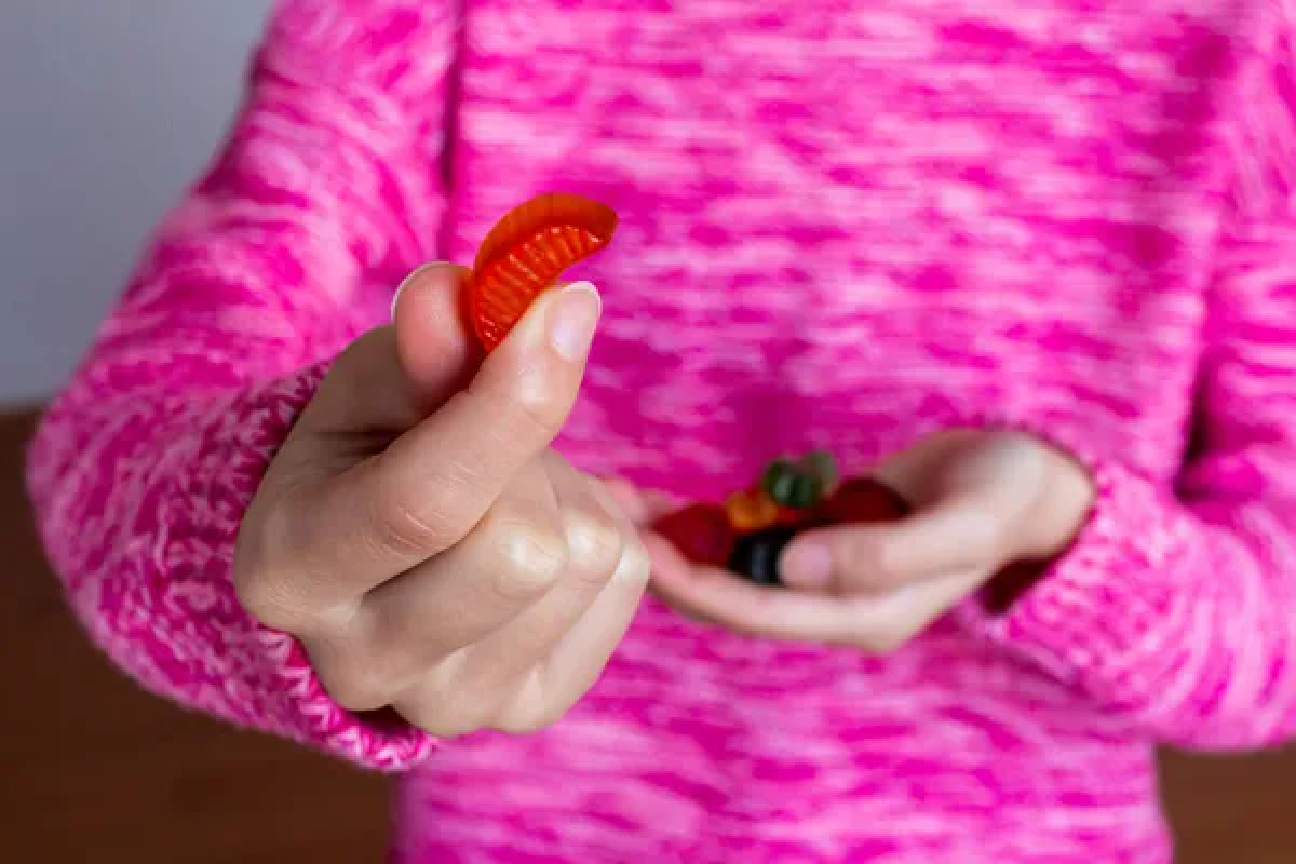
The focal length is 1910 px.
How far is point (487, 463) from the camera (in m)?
0.361
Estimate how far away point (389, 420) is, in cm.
38.7
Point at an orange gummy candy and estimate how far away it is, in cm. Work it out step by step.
Position in the image: (532, 258)
Endpoints: (471, 318), (588, 199)
Size in the image = √((588 − 471)² + (318 − 199)²) = 167 px
Real size ≈ 3.2 cm
Depth = focal length × real size ÷ size in the image = 1910 × 3.2 ÷ 167 = 36.6 cm
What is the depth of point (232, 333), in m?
0.503
